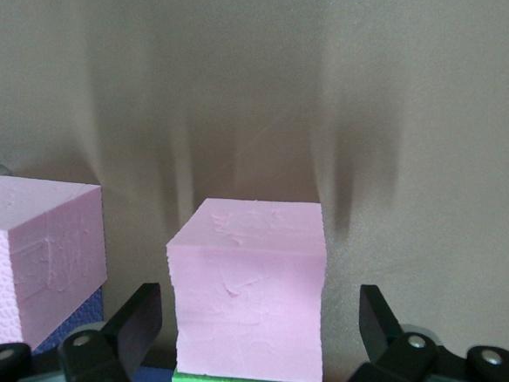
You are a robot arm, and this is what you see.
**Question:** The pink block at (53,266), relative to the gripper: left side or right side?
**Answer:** left

